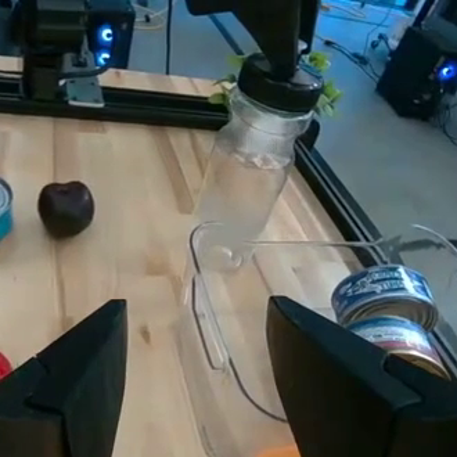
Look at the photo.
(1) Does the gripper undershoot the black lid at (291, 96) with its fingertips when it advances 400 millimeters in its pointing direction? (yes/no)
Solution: no
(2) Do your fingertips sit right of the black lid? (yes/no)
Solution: no
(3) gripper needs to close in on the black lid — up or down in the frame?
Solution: up
